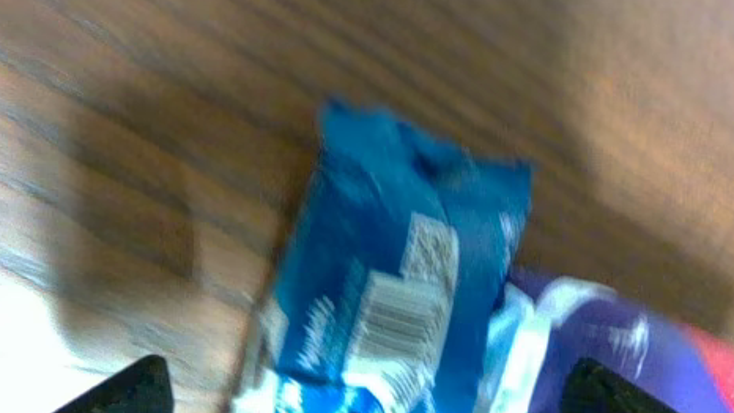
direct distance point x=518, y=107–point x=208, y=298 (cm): 9.6
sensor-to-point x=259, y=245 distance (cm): 12.1
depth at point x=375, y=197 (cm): 9.5
